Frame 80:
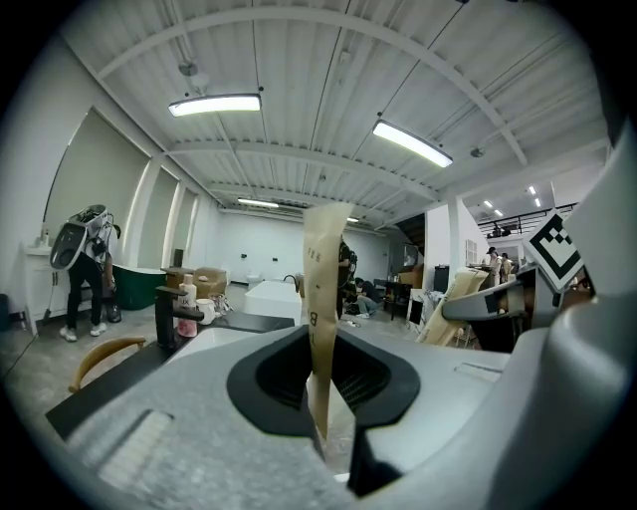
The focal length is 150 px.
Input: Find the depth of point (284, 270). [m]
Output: 4.94
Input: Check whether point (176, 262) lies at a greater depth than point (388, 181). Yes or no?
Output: yes
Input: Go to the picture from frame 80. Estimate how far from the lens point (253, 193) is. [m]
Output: 3.75
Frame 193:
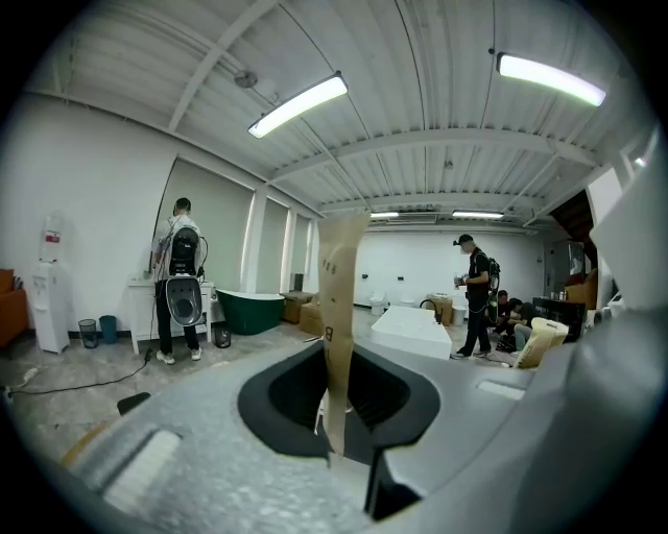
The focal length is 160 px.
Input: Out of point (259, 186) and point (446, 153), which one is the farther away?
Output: point (259, 186)
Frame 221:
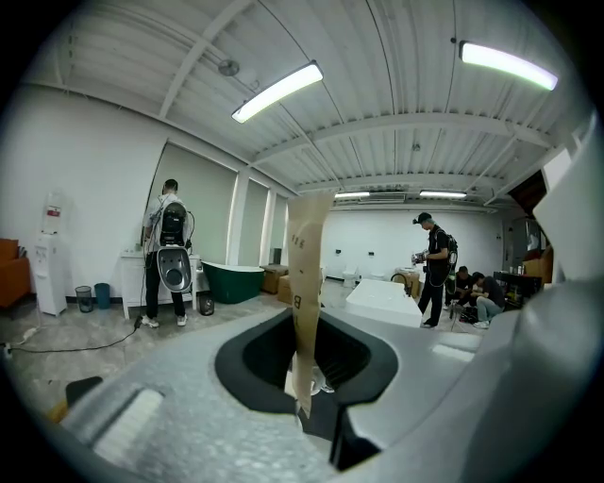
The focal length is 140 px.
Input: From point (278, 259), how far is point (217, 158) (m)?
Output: 3.20
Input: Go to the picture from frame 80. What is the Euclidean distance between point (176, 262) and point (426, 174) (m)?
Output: 6.20
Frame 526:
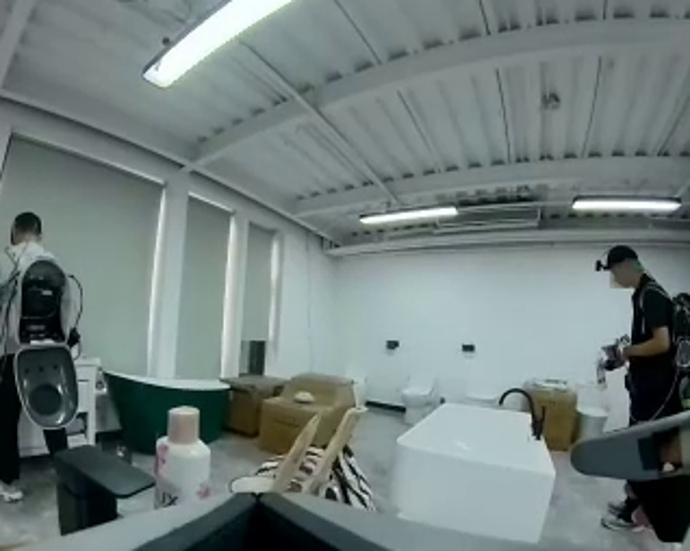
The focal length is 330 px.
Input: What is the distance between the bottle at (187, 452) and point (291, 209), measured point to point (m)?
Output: 4.53
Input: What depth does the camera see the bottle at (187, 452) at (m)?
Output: 0.25
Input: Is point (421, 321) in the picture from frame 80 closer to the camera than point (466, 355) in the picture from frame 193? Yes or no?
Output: no
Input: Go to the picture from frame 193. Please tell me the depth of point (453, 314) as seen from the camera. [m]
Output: 3.26
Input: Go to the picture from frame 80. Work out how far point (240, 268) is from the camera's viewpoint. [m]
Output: 4.74
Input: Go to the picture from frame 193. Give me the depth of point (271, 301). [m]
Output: 2.58
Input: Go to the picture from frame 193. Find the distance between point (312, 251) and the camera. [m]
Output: 4.52
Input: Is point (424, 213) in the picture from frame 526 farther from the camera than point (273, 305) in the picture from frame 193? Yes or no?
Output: yes
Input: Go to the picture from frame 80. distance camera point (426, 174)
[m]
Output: 2.30
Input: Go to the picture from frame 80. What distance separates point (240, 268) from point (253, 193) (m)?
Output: 2.50
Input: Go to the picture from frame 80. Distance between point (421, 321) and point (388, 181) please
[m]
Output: 2.61
